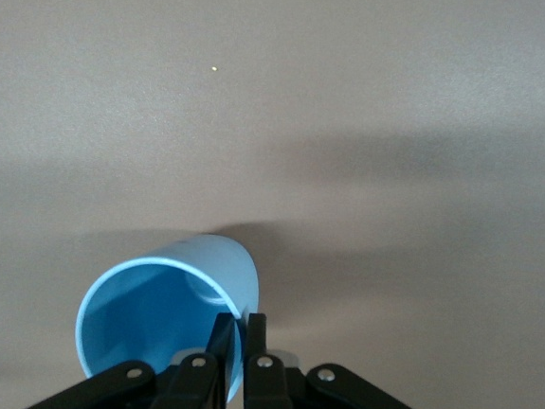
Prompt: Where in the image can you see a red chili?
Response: I don't see the red chili anywhere in the frame.

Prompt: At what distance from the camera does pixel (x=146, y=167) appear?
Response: 9.7 inches

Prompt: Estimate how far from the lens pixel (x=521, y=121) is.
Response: 9.5 inches

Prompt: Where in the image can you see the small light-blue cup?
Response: (x=171, y=317)

